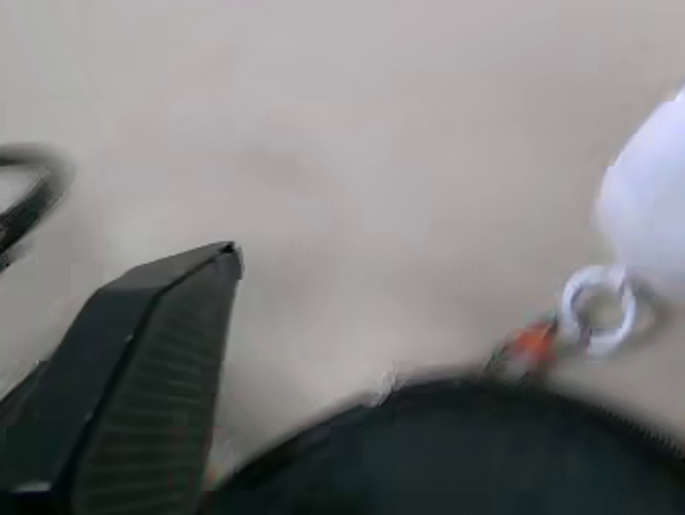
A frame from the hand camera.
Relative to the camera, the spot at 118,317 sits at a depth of 8 cm.
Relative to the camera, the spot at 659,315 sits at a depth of 22 cm.
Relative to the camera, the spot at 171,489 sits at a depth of 8 cm.
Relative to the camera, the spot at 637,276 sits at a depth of 22 cm.
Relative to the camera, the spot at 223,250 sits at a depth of 11 cm.
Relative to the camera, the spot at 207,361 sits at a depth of 10 cm.
